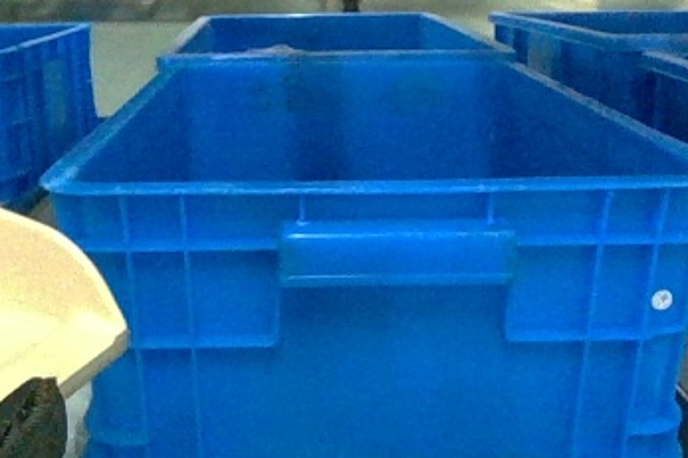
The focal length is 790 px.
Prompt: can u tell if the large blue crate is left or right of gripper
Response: right

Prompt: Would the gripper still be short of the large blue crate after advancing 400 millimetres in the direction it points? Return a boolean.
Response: false

